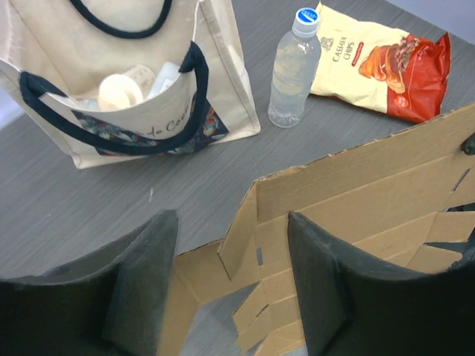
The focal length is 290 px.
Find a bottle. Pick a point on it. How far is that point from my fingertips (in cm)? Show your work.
Where the fingertips would meet: at (231, 215), depth ~ 14.9 cm
Bottle: at (299, 50), depth ~ 38.4 cm
Ahead = object depth - fingertip depth = 38.4 - 14.9 = 23.5 cm
Right of the fingertips ~ 8.4 cm
Down from the fingertips ~ -19.0 cm
Total distance = sqrt(ahead**2 + right**2 + down**2) = sqrt(23.5**2 + 8.4**2 + (-19.0)**2) = 31.4 cm
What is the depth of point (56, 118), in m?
0.31
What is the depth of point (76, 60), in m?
0.48
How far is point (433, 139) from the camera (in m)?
0.17
